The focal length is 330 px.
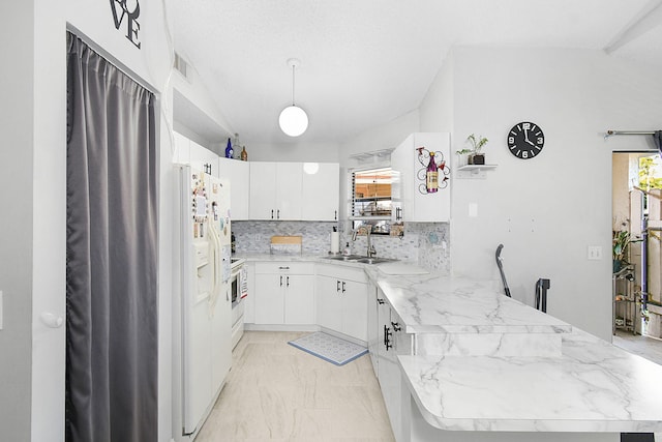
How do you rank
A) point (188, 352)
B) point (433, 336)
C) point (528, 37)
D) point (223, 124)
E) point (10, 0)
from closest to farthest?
point (10, 0) → point (433, 336) → point (188, 352) → point (528, 37) → point (223, 124)

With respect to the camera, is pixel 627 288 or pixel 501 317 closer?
pixel 501 317

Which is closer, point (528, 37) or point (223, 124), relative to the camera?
point (528, 37)

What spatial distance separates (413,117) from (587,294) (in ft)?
7.85

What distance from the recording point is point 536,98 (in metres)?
2.73

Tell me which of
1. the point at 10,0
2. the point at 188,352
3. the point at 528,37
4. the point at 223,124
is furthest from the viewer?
the point at 223,124

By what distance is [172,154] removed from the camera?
203cm

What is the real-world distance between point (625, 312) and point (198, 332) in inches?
190

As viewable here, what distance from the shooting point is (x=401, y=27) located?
2445mm

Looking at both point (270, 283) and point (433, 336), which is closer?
point (433, 336)

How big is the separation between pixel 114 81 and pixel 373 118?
2.93m

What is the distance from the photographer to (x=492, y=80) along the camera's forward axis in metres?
2.74

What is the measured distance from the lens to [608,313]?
271 cm

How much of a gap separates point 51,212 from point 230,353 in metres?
2.04

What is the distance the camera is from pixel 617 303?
414 cm

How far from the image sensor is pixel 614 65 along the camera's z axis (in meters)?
2.69

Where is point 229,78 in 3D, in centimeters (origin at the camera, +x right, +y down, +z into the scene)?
(-99, -138, 324)

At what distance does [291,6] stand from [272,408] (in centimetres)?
287

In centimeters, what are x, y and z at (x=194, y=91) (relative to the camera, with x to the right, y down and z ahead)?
(-128, -122, 314)

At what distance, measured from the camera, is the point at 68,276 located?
1.20 meters

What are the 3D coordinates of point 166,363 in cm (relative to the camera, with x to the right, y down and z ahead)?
(-96, 83, 194)

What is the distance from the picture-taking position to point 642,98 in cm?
268

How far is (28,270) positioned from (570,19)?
336cm
